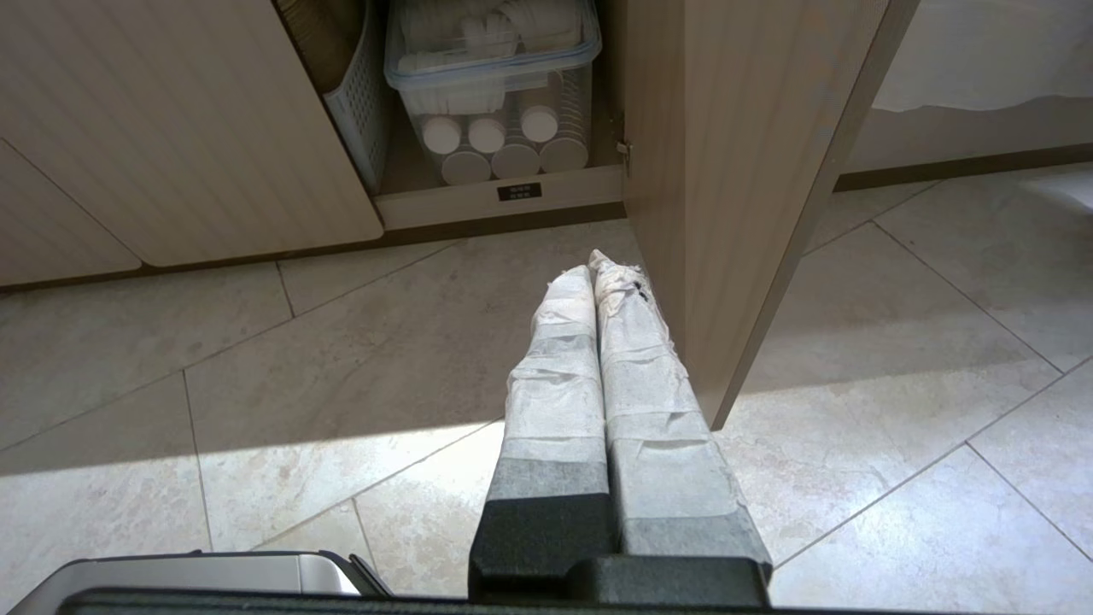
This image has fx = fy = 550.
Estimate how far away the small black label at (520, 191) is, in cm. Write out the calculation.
Actual size: about 7.1 cm
Endpoints: (497, 195), (541, 188)
Size in the image = sqrt((541 - 497)^2 + (195 - 188)^2) = 45 px
Distance = focal length * actual size / size in the image = 550 * 7.1 / 45 = 86.8 cm
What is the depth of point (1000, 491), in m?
0.664
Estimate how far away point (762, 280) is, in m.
0.424
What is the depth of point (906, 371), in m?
0.761
